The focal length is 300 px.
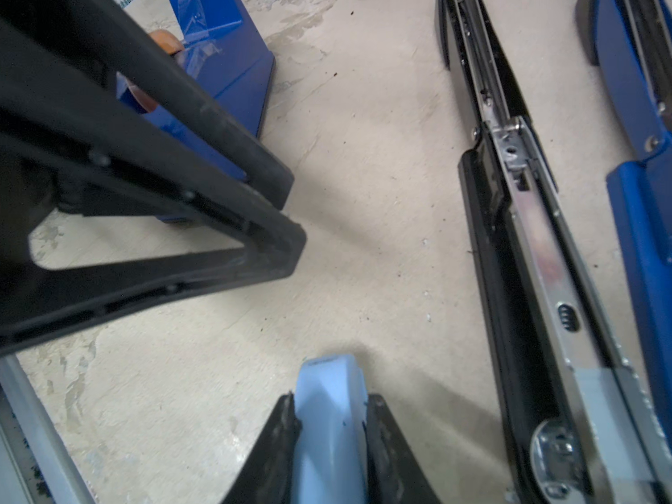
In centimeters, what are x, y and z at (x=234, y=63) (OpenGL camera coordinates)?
(-6.5, 11.4, -19.0)

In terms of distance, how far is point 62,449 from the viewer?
150mm

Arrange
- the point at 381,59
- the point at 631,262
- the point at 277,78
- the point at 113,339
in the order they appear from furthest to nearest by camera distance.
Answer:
the point at 277,78 > the point at 381,59 > the point at 113,339 > the point at 631,262

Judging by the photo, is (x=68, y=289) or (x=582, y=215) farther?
(x=582, y=215)

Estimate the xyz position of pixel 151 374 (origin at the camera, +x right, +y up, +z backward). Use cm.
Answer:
(-9.6, -5.9, -15.6)

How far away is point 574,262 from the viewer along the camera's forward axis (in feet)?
0.349

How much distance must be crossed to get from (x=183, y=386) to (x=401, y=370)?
106mm

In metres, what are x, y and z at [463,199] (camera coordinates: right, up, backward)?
(0.066, 0.026, -0.158)

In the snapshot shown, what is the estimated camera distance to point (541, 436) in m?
0.103

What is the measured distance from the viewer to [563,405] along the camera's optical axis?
9.2 cm

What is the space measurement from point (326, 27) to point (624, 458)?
311mm

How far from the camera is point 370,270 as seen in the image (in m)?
0.153

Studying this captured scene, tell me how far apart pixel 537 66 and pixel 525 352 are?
0.169m

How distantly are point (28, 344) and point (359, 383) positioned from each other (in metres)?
0.088

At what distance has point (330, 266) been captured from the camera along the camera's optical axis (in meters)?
0.159

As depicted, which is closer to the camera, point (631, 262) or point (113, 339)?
point (631, 262)

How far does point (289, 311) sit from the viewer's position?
0.502 ft

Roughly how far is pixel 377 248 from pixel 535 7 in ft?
0.678

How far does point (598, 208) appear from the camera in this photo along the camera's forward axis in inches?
5.54

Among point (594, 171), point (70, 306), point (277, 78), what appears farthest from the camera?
point (277, 78)

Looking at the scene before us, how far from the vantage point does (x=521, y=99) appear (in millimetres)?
144

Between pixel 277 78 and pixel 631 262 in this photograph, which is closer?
pixel 631 262

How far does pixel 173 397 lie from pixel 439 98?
0.221 m
